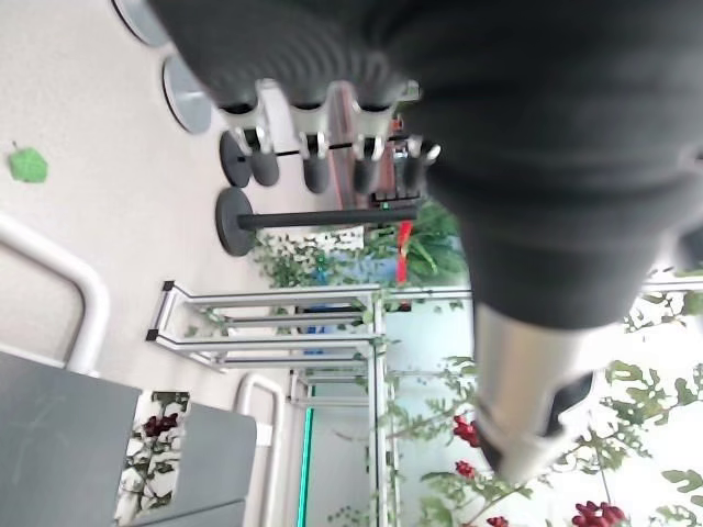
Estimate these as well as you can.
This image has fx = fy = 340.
| closest between pixel <413, 150> and pixel <285, 56> | pixel <285, 56> |
| pixel <133, 443> or pixel <95, 135> in front | pixel <133, 443> |
| less depth (pixel <149, 352> vs pixel <182, 82>) | pixel <149, 352> |
| pixel <135, 46> camera range (inches) | 37.5 |
